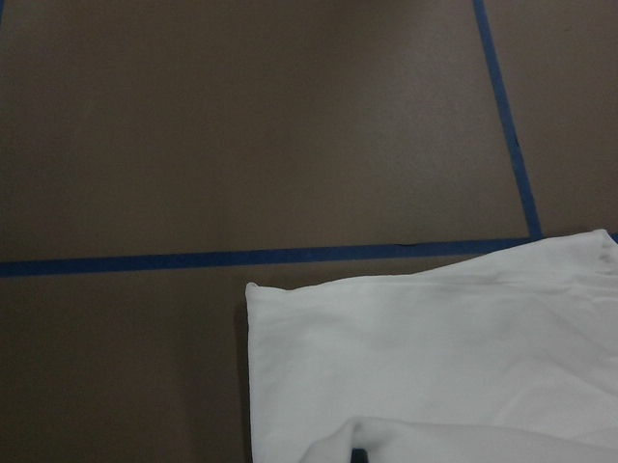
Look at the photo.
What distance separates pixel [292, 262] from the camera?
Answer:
About 30.6 centimeters.
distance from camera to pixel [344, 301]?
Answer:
About 29.5 centimeters.
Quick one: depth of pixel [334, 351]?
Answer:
About 28.5 centimeters.
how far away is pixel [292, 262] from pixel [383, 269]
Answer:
About 6.3 centimeters.
